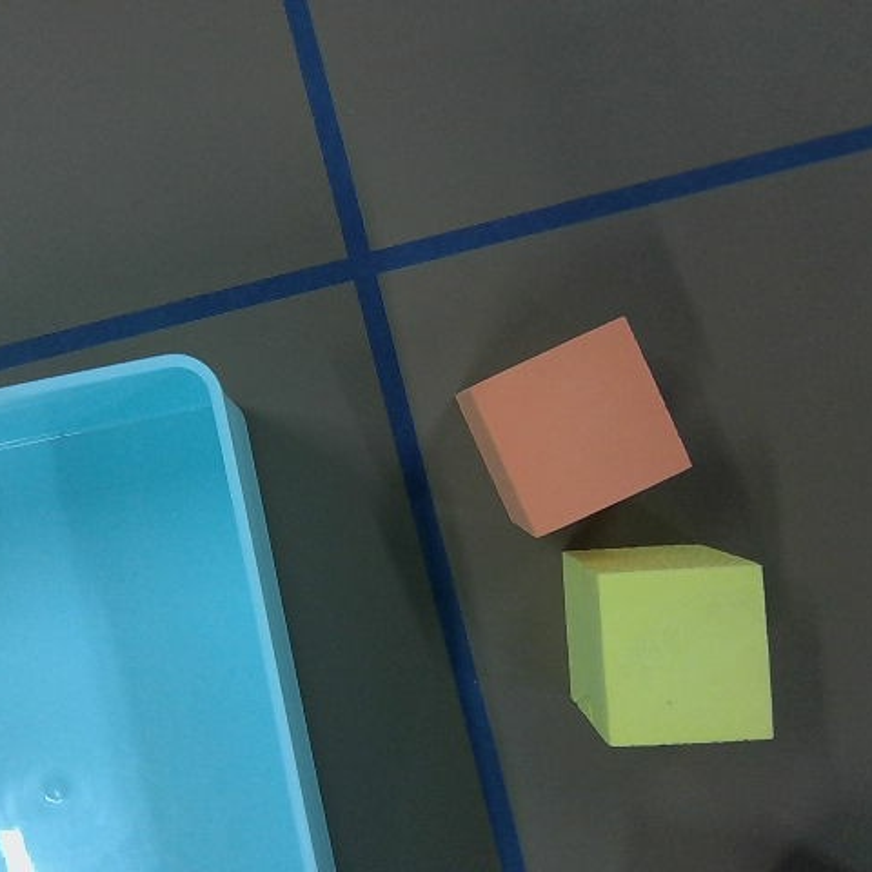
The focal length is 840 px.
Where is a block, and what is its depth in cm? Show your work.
Pixel: (667, 618)
Endpoints: (569, 651), (765, 639)
Apparent size = √((765 - 569)² + (651 - 639)²) = 196 px
Physical size ≈ 7.7 cm
Distance = focal length × physical size / apparent size = 840 × 7.7 / 196 = 33.0 cm
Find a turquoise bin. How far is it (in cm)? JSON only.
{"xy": [37, 671], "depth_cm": 37.4}
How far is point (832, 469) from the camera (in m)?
0.369
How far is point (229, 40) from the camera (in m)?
0.370
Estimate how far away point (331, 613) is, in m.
0.374
